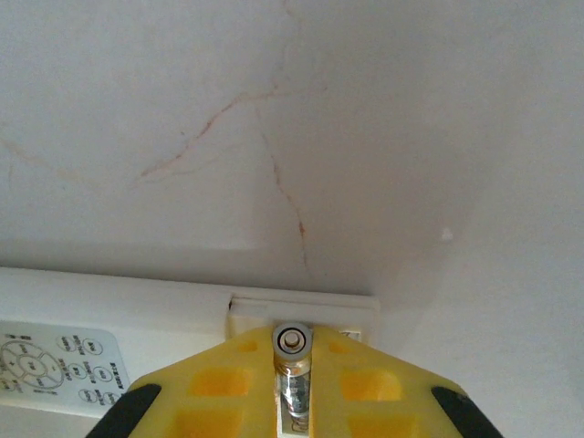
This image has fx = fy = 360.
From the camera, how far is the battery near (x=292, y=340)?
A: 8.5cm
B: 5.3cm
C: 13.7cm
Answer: A
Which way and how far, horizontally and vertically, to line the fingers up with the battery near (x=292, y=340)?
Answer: 0.1cm left and 0.8cm up
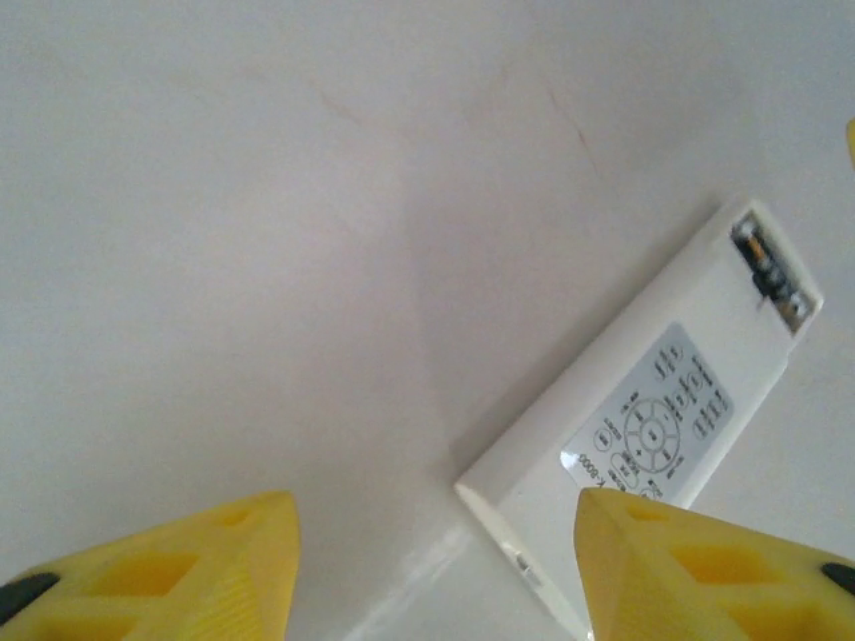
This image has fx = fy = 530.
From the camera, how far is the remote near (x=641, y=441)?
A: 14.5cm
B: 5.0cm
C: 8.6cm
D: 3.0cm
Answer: A
